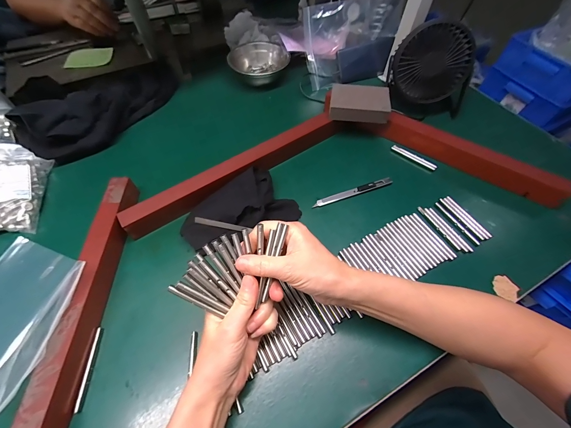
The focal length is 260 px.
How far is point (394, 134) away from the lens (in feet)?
1.51

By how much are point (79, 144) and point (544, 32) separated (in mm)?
1591

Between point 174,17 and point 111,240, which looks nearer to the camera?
point 111,240

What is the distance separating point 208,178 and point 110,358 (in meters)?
0.25

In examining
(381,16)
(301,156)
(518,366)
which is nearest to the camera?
(518,366)

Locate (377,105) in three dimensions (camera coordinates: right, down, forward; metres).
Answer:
(0.152, -0.178, 0.435)

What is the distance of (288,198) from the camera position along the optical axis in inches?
16.01

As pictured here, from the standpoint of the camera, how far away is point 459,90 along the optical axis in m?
0.49

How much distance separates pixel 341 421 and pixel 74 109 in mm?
571

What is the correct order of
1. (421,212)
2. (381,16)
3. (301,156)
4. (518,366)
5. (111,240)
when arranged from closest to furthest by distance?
(518,366), (111,240), (421,212), (301,156), (381,16)

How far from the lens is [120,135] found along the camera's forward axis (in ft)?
1.62

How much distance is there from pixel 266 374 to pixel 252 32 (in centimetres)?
65.8

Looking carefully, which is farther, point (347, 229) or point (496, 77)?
point (496, 77)

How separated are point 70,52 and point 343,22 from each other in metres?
0.63

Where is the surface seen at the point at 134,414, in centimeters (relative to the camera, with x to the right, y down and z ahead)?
(-15.1, 20.1, 26.4)

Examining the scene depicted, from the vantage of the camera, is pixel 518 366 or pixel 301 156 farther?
pixel 301 156

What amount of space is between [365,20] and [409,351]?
62.5 centimetres

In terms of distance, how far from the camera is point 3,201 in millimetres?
377

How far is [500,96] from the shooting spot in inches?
44.84

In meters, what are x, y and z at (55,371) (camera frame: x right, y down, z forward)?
(-0.220, 0.150, 0.252)

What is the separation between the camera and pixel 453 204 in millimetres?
389

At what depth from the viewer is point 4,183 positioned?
39.1cm

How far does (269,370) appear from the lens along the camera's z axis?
0.28 meters
